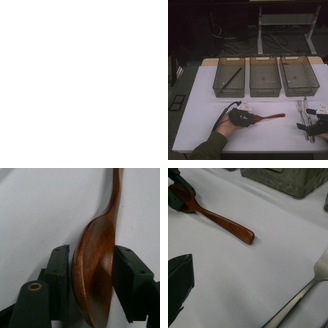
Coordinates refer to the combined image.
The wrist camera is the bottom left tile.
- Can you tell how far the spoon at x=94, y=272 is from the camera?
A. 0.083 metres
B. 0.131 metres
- A. 0.083 metres
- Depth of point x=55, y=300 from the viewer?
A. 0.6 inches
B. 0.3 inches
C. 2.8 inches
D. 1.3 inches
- C. 2.8 inches
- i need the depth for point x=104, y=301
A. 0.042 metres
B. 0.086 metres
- B. 0.086 metres
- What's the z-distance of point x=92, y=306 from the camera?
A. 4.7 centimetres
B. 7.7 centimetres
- B. 7.7 centimetres
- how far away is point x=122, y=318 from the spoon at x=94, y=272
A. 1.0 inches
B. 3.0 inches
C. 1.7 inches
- C. 1.7 inches
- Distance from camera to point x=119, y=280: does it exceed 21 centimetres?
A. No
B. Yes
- A. No
